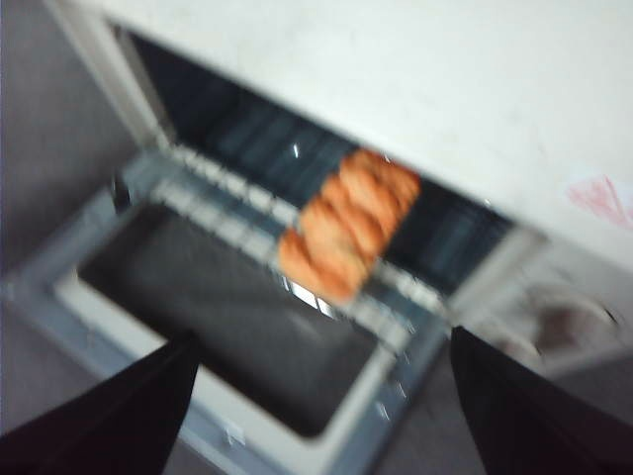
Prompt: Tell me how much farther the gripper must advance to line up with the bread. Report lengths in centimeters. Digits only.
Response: 14.3

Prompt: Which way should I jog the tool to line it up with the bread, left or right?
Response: right

